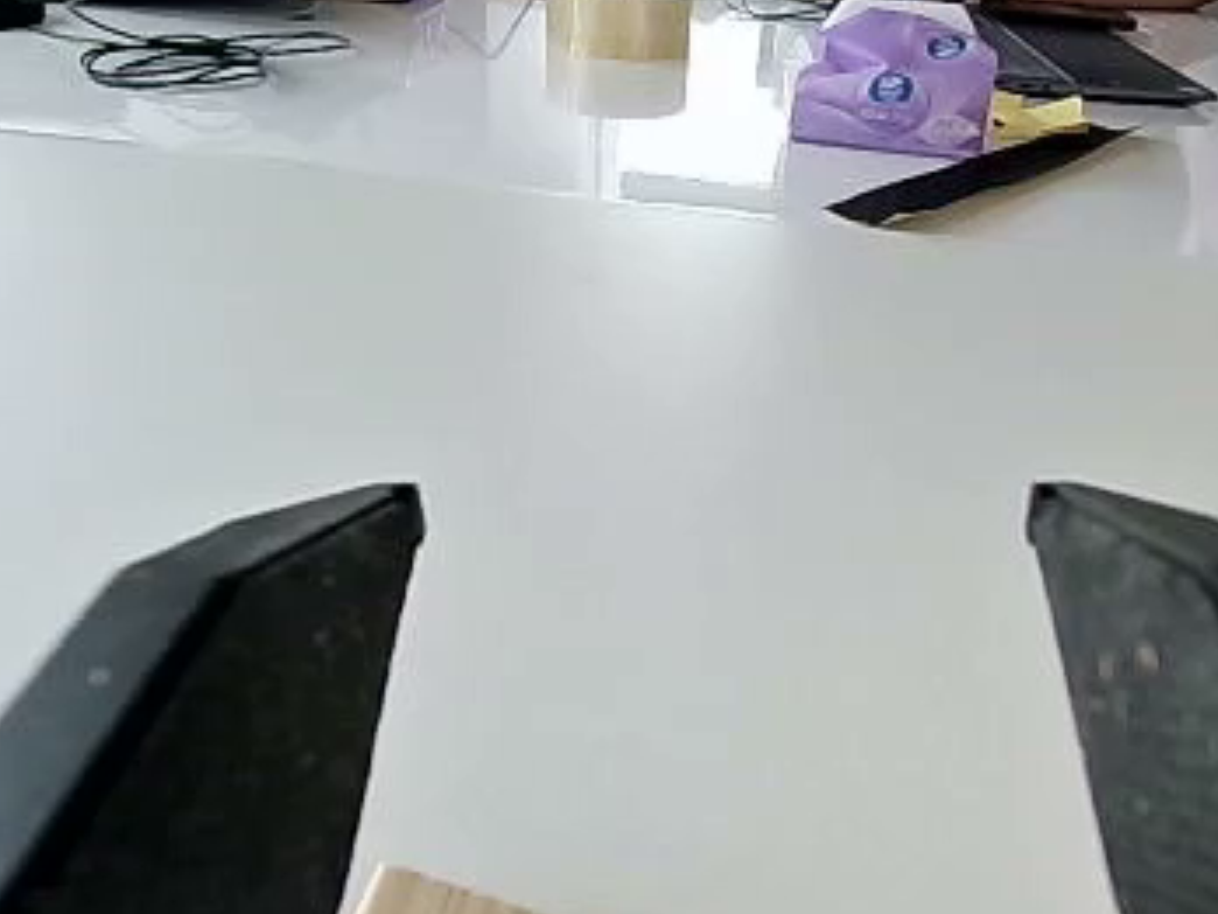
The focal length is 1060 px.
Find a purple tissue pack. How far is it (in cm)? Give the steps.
Location: (904, 71)
Edges: (808, 66), (993, 87)
Apparent size = sqrt((993 - 808)^2 + (87 - 66)^2) = 186 px
True size: about 10.4 cm
Depth = focal length * true size / apparent size = 1060 * 10.4 / 186 = 59.3 cm
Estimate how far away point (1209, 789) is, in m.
0.069
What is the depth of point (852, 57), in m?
0.598
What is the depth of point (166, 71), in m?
0.611
